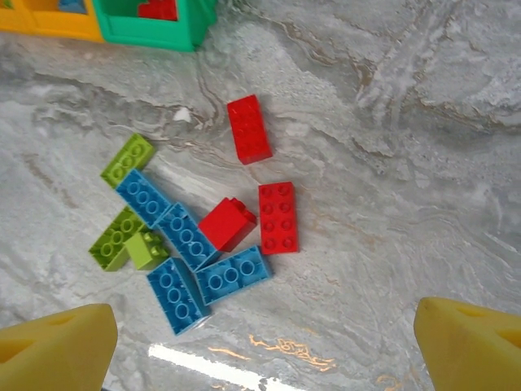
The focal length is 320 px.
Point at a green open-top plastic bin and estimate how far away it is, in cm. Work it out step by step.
Pixel: (122, 26)
Edges: (100, 25), (208, 25)
Apparent size = 208 - 100 = 108 px
Physical size ≈ 12.3 cm
Distance = focal length · physical size / apparent size = 320 · 12.3 / 108 = 36.4 cm
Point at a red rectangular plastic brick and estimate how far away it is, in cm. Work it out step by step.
Pixel: (278, 208)
Edges: (275, 183), (280, 252)
Apparent size = √((280 - 275)² + (252 - 183)²) = 69 px
Physical size ≈ 6.3 cm
Distance = focal length · physical size / apparent size = 320 · 6.3 / 69 = 29.2 cm
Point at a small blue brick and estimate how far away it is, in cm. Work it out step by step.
Pixel: (247, 268)
Edges: (225, 259), (239, 289)
Apparent size = √((239 - 225)² + (289 - 259)²) = 33 px
Physical size ≈ 3.0 cm
Distance = focal length · physical size / apparent size = 320 · 3.0 / 33 = 29.1 cm
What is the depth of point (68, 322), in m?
0.076
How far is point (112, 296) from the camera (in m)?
0.331
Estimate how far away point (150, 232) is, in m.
0.327
